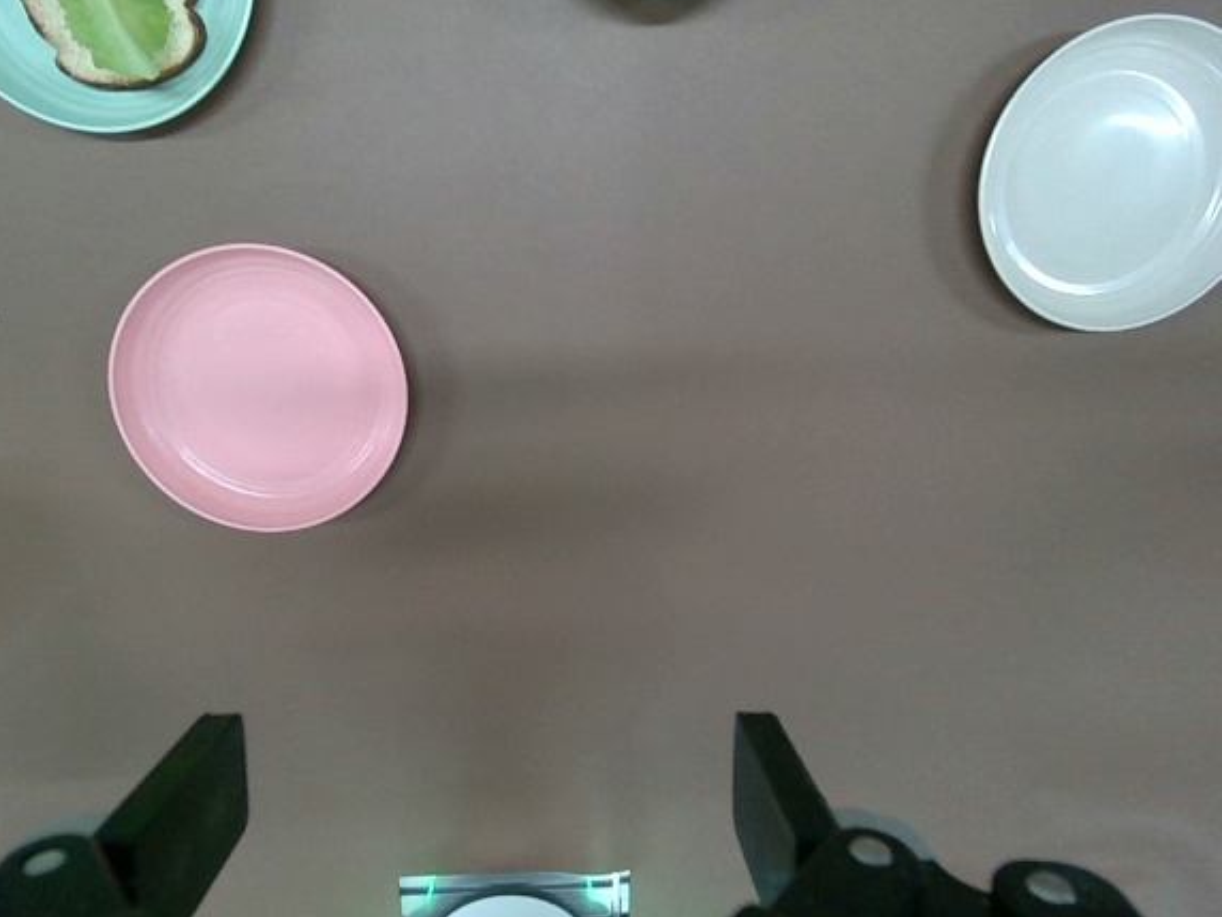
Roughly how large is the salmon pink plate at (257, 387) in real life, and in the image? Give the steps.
Real size ≈ 19.7 cm
Edge pixels: (110, 387), (406, 387)
Size in the image = 406 − 110 = 296 px
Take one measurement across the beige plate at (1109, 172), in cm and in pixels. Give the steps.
Real size ≈ 19.5 cm
Edge pixels: (1099, 26), (1099, 332)
Size in the image = 332 − 26 = 306 px
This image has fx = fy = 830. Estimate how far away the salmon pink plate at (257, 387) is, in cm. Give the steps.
Distance = focal length × real size ÷ size in the image = 830 × 19.7 ÷ 296 = 55.2 cm
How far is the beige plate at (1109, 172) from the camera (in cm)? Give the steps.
Distance = focal length × real size ÷ size in the image = 830 × 19.5 ÷ 306 = 52.9 cm
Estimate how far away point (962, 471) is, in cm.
60.3
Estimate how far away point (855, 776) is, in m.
0.670
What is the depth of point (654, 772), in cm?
66.4
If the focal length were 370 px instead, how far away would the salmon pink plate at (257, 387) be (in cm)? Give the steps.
Distance = focal length × real size ÷ size in the image = 370 × 19.7 ÷ 296 = 24.6 cm
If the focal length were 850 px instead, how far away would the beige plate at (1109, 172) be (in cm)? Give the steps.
Distance = focal length × real size ÷ size in the image = 850 × 19.5 ÷ 306 = 54.2 cm
